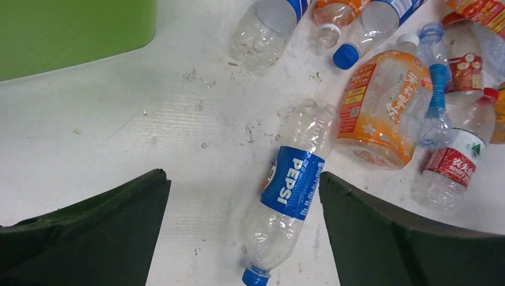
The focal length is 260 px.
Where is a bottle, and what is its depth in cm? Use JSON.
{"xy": [274, 220], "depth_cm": 29.6}
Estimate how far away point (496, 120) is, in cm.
44.4
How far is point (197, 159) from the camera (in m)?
0.32
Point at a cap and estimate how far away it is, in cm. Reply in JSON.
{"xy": [346, 56], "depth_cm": 33.8}
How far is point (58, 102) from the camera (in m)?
0.27
